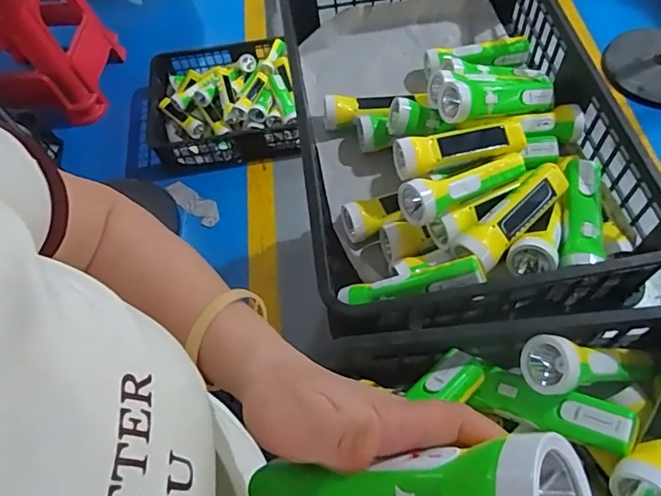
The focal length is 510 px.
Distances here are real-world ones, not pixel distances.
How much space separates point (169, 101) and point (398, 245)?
131.3 centimetres

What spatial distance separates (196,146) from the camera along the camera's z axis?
5.396 ft

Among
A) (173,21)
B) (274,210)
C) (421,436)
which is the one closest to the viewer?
(421,436)

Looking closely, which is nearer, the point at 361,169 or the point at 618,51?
the point at 361,169

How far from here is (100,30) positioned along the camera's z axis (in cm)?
188.2

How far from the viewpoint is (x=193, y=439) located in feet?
0.710

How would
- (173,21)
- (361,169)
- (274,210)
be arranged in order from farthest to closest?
(173,21)
(274,210)
(361,169)

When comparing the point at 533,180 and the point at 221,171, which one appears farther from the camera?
the point at 221,171

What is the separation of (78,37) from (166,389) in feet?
6.681

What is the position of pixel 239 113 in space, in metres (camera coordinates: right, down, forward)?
(-0.285, -0.432, 1.604)

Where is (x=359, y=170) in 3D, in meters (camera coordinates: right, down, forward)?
(0.046, -0.122, 0.772)

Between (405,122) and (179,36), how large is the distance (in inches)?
72.86

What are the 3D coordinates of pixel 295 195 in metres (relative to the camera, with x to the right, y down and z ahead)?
(-0.108, -0.175, 1.634)

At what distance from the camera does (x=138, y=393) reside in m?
0.201

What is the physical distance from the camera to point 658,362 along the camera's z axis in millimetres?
547

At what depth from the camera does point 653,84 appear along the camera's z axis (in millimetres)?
1688

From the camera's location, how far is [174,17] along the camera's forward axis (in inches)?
87.30

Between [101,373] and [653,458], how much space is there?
43.0cm

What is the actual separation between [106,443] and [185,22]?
237.5cm

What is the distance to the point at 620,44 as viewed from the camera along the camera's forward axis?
179.2 centimetres

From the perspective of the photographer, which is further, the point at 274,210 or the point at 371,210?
the point at 274,210

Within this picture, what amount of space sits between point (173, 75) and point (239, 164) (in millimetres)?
444

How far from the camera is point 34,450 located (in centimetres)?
16.9
